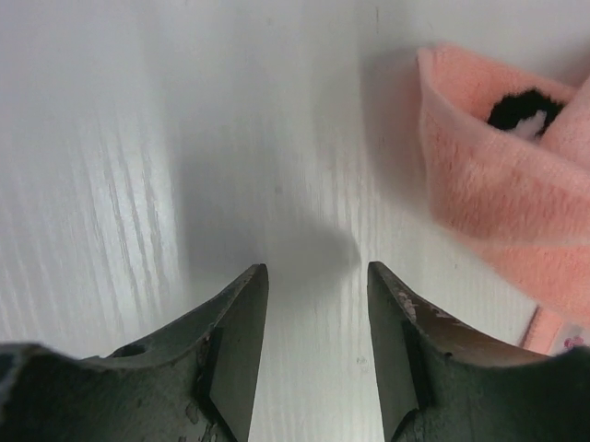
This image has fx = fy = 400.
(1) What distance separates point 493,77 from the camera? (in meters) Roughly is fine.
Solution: Point 493,77 has a depth from the camera of 0.14 m.
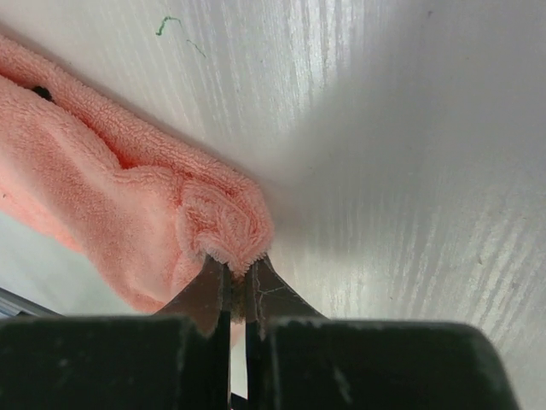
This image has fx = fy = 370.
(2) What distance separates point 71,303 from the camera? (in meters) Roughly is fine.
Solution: Point 71,303 has a depth from the camera of 0.36 m.
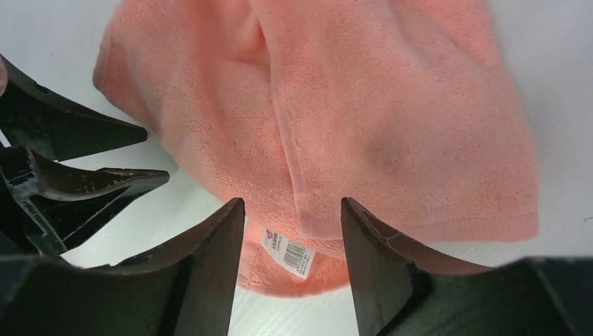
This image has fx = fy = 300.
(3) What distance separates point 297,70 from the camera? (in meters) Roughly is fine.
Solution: Point 297,70 has a depth from the camera of 0.18 m.
